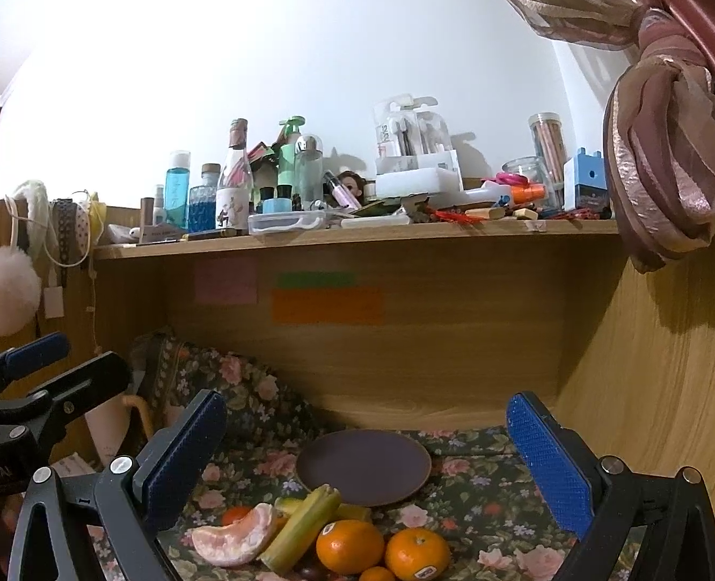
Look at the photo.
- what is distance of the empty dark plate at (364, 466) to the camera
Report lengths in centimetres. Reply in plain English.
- 43.8 cm, roughly.
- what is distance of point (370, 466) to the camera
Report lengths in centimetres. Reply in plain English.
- 43.7 cm, roughly.
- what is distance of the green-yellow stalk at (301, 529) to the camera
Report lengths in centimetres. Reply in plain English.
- 25.5 cm, roughly.
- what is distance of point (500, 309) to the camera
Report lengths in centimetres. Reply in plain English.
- 50.6 cm, roughly.
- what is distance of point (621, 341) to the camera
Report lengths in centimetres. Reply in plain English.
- 29.5 cm, roughly.
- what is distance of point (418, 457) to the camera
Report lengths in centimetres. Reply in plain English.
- 43.4 cm, roughly.
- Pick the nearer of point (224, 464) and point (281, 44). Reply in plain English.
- Point (224, 464) sits closer.
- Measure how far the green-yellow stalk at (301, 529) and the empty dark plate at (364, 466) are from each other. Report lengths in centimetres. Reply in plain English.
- roughly 19.5 cm
